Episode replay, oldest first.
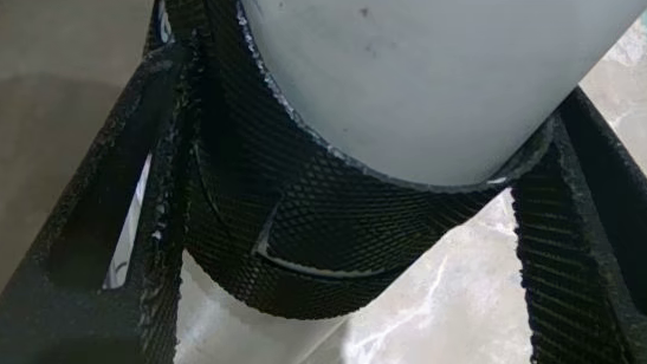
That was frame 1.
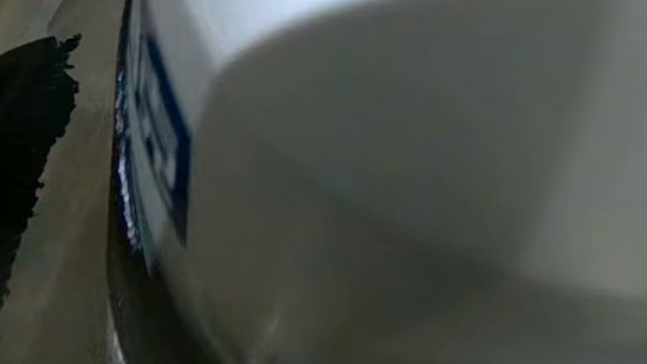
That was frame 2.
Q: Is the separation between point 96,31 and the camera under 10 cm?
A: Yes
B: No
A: B
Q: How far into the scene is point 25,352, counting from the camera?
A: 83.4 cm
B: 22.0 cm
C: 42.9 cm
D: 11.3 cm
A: B
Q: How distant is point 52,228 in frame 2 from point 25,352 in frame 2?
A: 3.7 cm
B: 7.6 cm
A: A
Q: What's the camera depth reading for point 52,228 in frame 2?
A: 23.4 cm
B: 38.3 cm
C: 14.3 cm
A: A
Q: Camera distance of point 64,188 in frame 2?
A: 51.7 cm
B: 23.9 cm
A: B
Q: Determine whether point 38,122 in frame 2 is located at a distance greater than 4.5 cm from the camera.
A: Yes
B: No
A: A
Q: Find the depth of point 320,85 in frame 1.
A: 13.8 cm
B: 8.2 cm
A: B
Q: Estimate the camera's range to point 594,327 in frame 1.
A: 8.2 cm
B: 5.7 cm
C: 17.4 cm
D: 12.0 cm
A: A
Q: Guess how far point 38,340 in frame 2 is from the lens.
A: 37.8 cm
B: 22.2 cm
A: B
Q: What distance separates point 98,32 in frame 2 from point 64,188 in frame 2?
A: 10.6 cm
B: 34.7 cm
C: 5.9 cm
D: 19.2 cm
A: C
